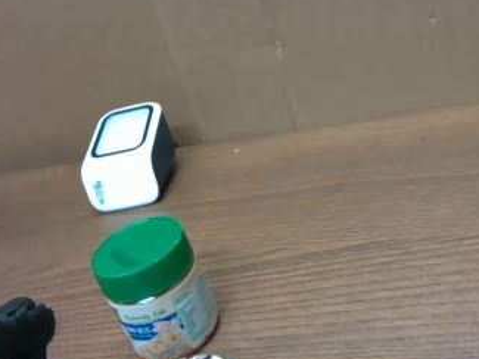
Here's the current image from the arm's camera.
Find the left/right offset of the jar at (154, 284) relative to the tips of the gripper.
left: 93 mm
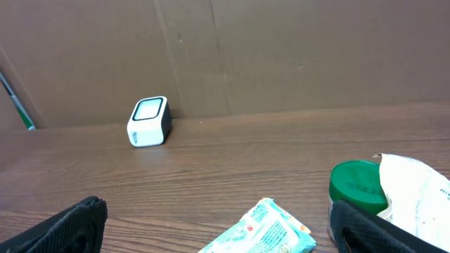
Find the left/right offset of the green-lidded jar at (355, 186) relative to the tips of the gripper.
right: 130 mm
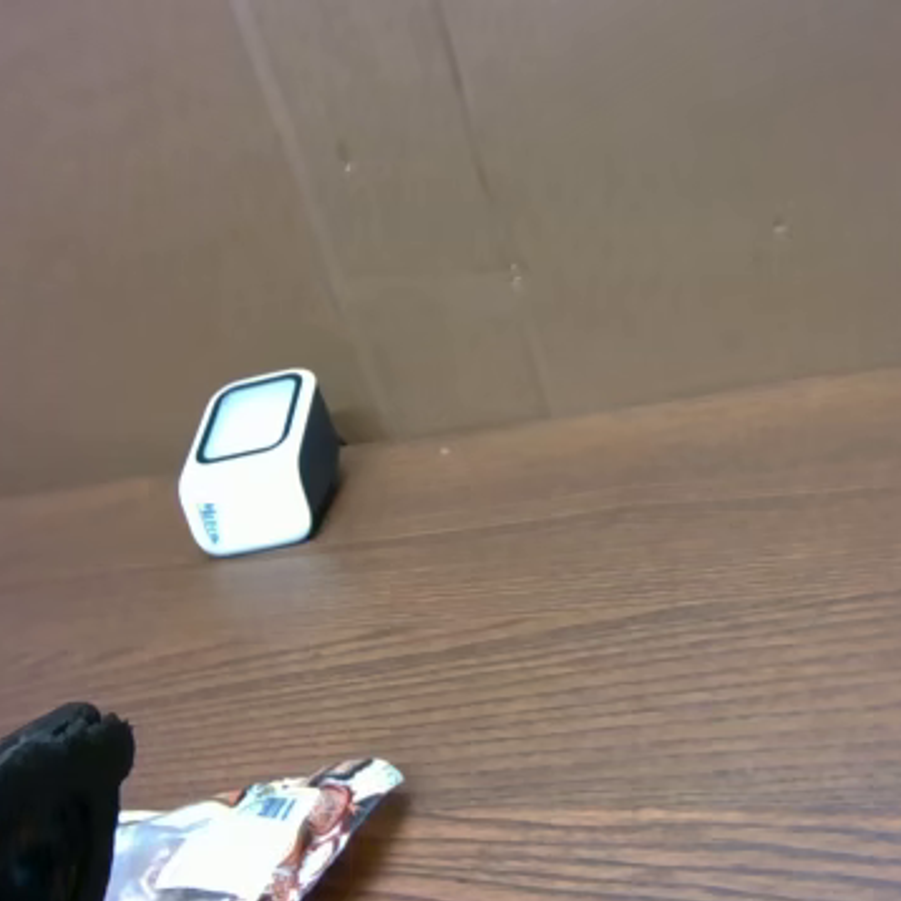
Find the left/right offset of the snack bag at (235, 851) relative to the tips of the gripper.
left: 92 mm
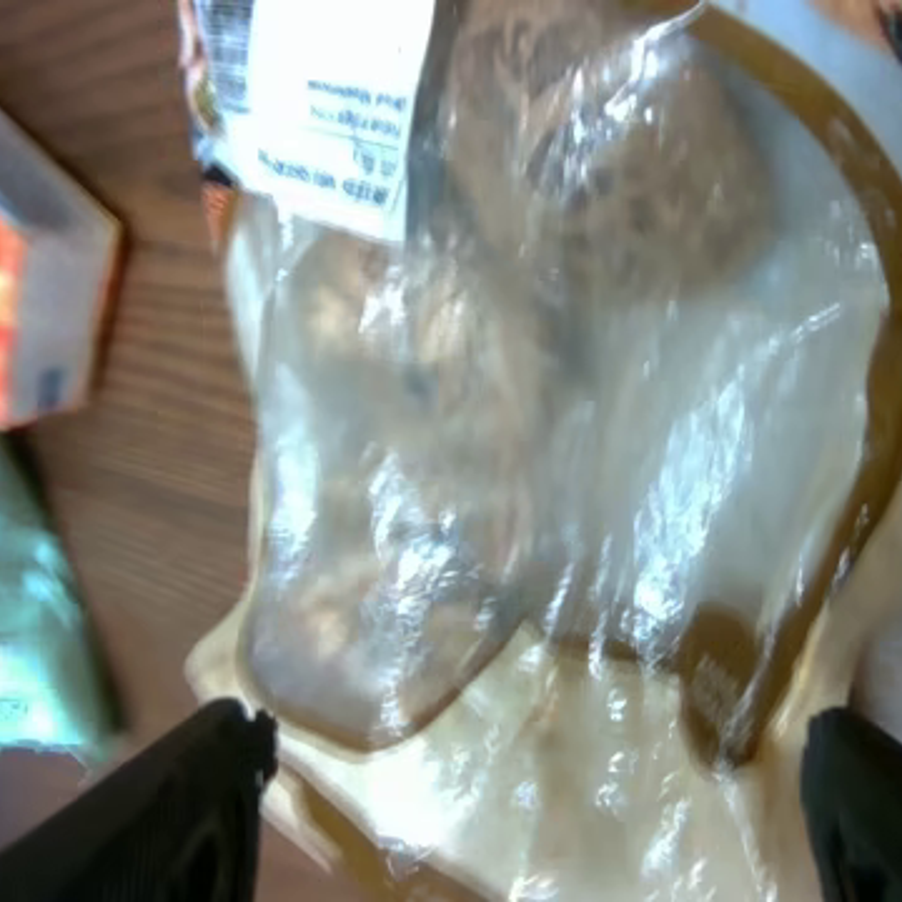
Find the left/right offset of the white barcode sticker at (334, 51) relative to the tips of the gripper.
left: 27 mm
